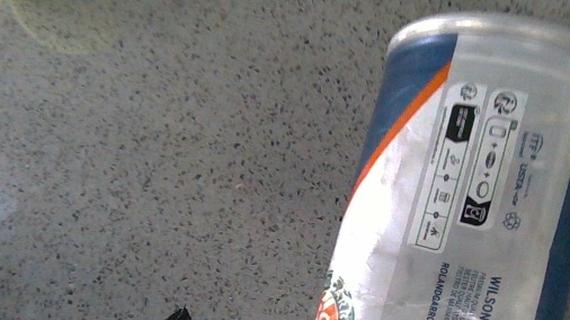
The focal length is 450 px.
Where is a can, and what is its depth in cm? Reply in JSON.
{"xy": [470, 287], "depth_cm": 11.4}
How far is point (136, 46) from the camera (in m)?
0.240
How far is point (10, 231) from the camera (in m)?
0.255
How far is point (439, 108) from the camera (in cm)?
11.9
